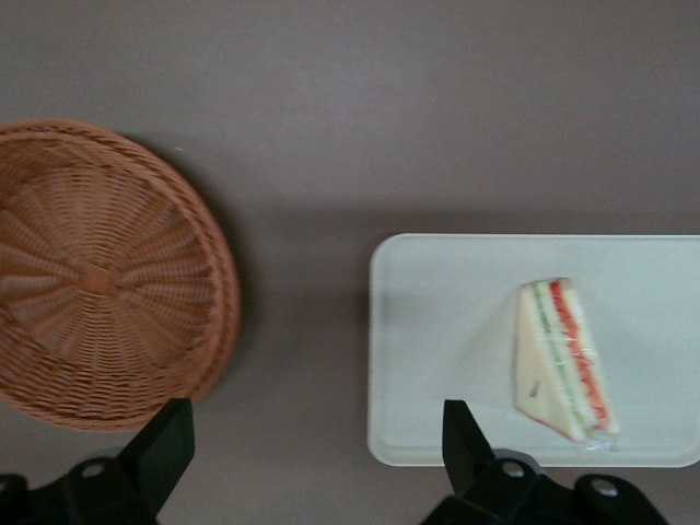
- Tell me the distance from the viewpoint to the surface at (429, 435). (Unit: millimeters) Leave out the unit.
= 475
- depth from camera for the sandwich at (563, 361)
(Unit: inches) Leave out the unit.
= 14.9
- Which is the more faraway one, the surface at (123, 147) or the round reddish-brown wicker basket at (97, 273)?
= round reddish-brown wicker basket at (97, 273)
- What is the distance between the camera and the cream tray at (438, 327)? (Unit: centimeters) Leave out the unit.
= 43.8
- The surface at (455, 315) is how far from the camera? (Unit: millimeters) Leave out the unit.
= 434
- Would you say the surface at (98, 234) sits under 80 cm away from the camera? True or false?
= True
